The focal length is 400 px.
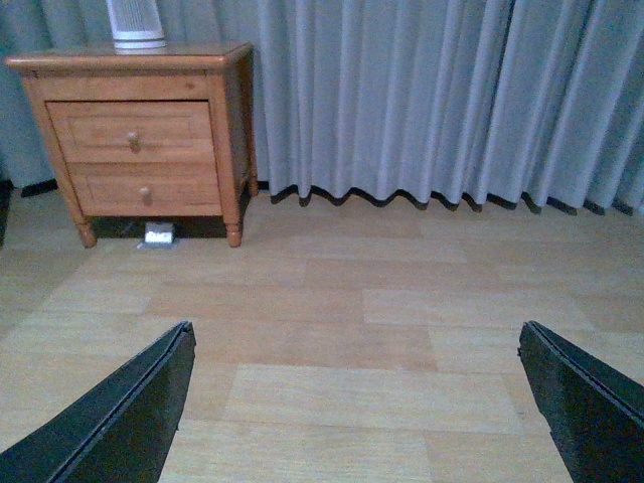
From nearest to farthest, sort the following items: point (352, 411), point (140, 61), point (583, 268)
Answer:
point (352, 411) → point (140, 61) → point (583, 268)

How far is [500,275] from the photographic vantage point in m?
1.056

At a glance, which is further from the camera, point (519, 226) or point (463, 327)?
point (519, 226)

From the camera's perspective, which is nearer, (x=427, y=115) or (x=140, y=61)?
(x=140, y=61)

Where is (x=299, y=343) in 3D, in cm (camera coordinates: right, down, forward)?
(-4.9, 20.8, 85.6)

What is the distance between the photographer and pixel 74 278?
3.469 feet

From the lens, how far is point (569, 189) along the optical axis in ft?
4.236

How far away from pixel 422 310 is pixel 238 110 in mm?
724

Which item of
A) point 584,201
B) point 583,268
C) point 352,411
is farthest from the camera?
point 584,201

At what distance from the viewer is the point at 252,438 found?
26.07 inches

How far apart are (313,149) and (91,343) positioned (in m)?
0.818

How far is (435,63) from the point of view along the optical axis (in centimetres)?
112.4

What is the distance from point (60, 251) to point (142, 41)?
644mm

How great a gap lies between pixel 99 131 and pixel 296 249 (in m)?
0.583

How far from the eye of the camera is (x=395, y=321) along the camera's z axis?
91.5cm

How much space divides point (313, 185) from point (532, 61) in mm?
770

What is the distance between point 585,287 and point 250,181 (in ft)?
3.462

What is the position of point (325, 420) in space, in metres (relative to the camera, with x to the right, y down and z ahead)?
(0.006, 0.302, 0.693)

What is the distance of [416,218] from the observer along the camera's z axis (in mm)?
1325

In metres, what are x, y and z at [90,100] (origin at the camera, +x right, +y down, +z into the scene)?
(-0.537, -0.338, 0.919)

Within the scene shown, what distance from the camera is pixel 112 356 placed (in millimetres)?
820

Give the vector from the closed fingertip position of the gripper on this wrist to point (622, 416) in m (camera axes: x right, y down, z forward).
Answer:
(0.046, 0.008, -0.029)

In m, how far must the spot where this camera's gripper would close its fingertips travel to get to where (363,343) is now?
0.783

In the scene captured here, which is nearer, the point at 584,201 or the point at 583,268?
the point at 583,268

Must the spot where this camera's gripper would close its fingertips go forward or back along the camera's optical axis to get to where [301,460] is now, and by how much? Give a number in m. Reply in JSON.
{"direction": "forward", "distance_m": 0.530}

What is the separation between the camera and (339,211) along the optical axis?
1.370m

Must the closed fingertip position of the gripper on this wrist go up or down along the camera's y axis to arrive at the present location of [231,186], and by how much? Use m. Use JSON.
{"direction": "up", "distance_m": 0.176}
